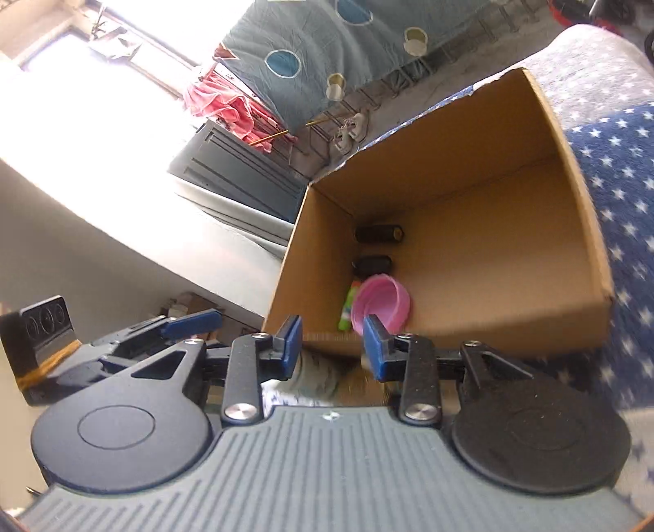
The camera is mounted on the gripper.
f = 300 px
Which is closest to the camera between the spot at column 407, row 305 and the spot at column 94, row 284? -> The spot at column 407, row 305.
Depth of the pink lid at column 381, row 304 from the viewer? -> I'd say 36.2 cm.
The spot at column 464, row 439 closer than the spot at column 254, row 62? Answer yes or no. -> Yes.
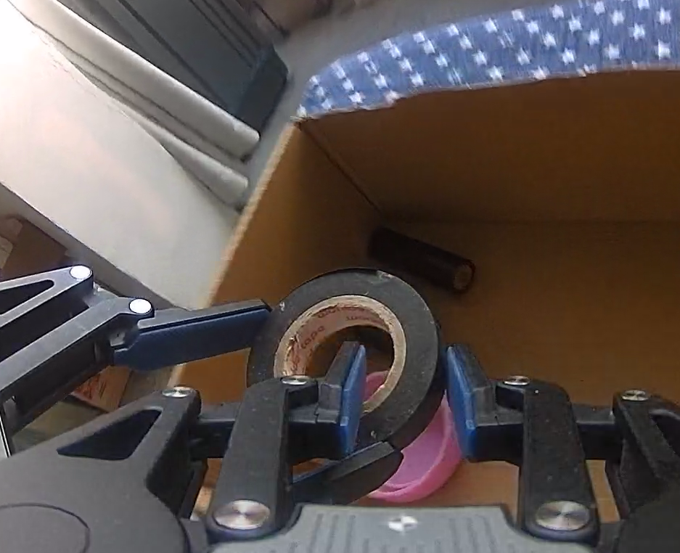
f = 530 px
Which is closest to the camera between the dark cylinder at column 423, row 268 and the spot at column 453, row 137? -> The spot at column 453, row 137.
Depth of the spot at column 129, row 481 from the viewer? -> I'd say 6.7 cm.
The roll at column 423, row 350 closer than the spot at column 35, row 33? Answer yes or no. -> Yes.
